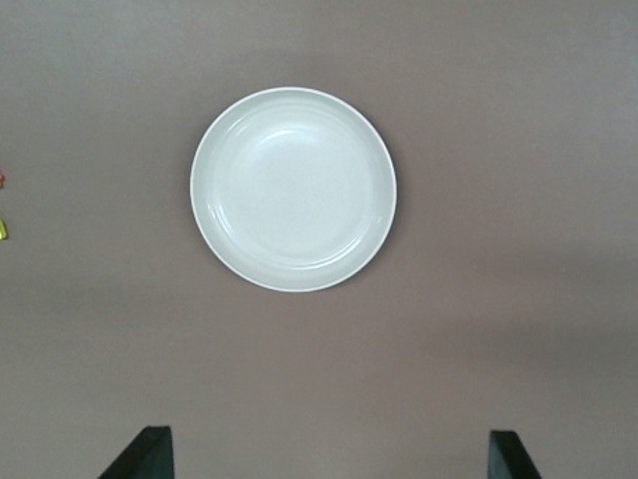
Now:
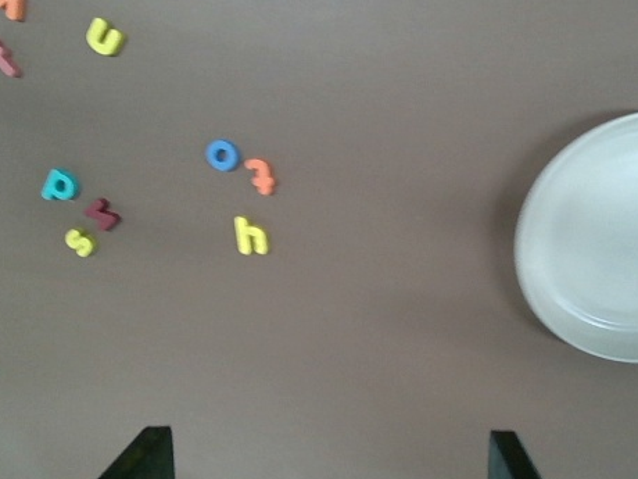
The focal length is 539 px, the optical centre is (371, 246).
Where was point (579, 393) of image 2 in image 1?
[282, 328]
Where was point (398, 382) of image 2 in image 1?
[137, 339]
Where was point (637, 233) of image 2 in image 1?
[292, 188]
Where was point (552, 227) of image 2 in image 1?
[225, 189]
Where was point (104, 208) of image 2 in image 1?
out of view
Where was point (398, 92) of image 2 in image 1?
[87, 94]
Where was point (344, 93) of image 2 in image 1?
[44, 98]
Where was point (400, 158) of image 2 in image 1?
[99, 147]
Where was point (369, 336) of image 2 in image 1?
[104, 301]
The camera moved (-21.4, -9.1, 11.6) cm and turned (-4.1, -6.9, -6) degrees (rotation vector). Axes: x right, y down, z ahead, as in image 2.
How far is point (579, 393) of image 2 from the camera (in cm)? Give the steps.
In image 1: (282, 328)
Lens distortion: small
With the camera's turn undone = (282, 328) rotated by (4.1, 6.9, 6) degrees = (342, 282)
Disparity in x = 342 - 579 = -237 px
Pixels from centre = 342 - 371 = -29 px
Depth = (focal length * move right - pixels from centre * move ahead) / disparity = (539 * (-21.4) - (-29) * 11.6) / (-237) = (-11534.6 - (-336.4)) / (-237) = -11198.2 / (-237) = 47.2 cm
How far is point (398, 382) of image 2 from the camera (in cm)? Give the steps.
In image 1: (137, 339)
Lens distortion: small
With the camera's turn undone = (137, 339) rotated by (4.1, 6.9, 6) degrees = (206, 276)
Disparity in x = 206 - 398 = -192 px
Pixels from centre = 206 - 371 = -165 px
Depth = (focal length * move right - pixels from centre * move ahead) / disparity = (539 * (-21.4) - (-165) * 11.6) / (-192) = (-11534.6 - (-1914)) / (-192) = -9620.6 / (-192) = 50.1 cm
